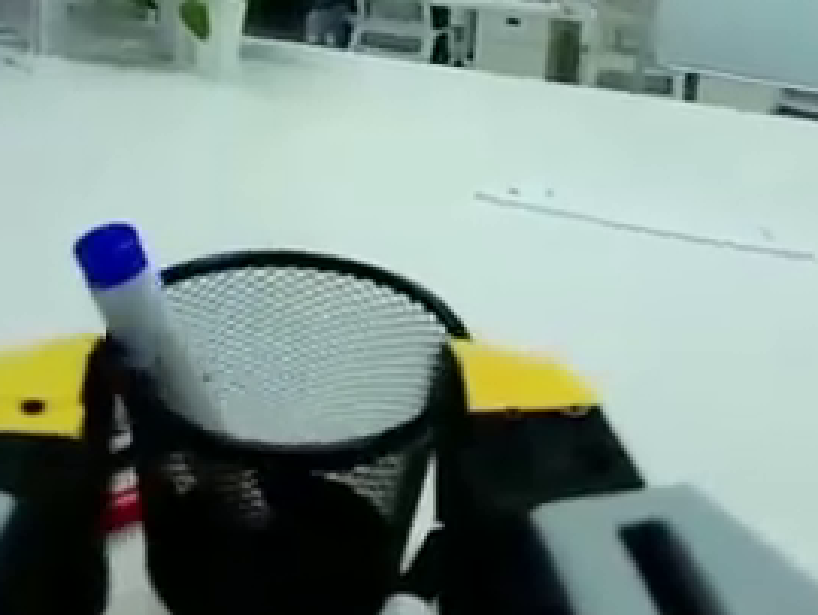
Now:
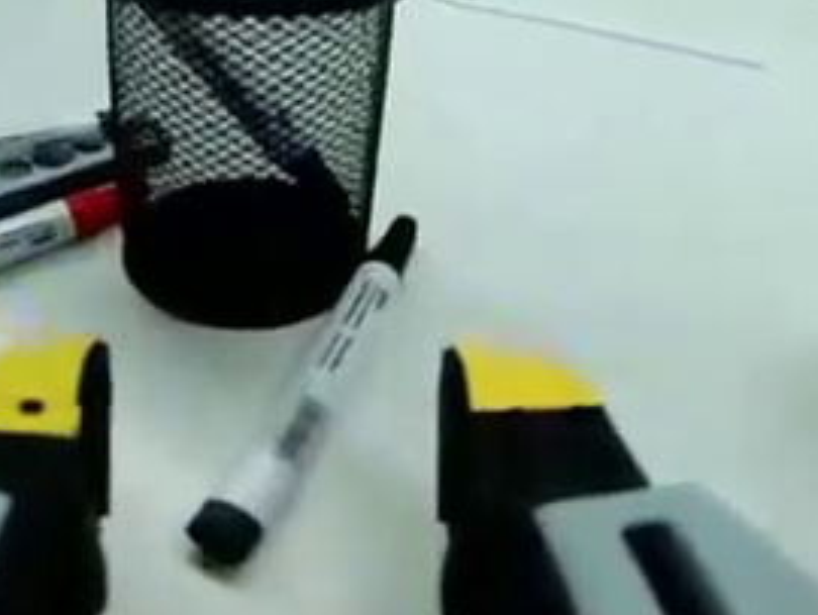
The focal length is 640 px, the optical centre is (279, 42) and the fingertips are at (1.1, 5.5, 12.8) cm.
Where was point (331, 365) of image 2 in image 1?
out of view
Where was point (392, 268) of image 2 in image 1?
[423, 600]
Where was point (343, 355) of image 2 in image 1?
out of view
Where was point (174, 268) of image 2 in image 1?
[198, 579]
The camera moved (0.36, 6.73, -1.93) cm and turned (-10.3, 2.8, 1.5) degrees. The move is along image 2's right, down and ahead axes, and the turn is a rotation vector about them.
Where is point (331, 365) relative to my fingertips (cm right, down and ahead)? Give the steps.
Match in image 1: out of view, so can't triangulate
Depth ≈ 13.9 cm
Right of the camera ≈ 1.2 cm
Down from the camera ≈ 7.7 cm
Offset = (right, down, depth) - fingertips = (1.2, 7.7, 13.9) - (1.1, 5.5, 12.8) = (0.1, 2.2, 1.1) cm
If I closed now, would that point be between the fingertips? no
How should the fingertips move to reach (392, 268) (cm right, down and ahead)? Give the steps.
Match in image 1: (423, 600)
Lens distortion: too large to triangulate
Depth ≈ 18.0 cm
Right of the camera ≈ 3.4 cm
Down from the camera ≈ 6.7 cm
Offset = (right, down, depth) - fingertips = (3.4, 6.7, 18.0) - (1.1, 5.5, 12.8) = (2.3, 1.2, 5.2) cm
If I closed now, would that point be between the fingertips? no
